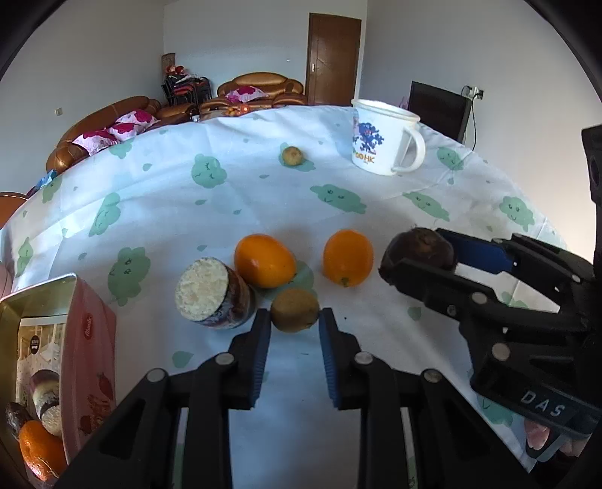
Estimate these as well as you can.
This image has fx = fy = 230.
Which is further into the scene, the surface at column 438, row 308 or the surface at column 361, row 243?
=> Between the surface at column 438, row 308 and the surface at column 361, row 243, the one lying at greater depth is the surface at column 361, row 243.
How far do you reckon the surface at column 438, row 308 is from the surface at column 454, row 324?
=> The direct distance between the surface at column 438, row 308 and the surface at column 454, row 324 works out to 82 mm.
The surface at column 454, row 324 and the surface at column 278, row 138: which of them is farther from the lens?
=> Comparing how far the surface at column 454, row 324 and the surface at column 278, row 138 are from the camera, the farther is the surface at column 278, row 138.
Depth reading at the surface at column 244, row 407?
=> The surface at column 244, row 407 has a depth from the camera of 66 mm.
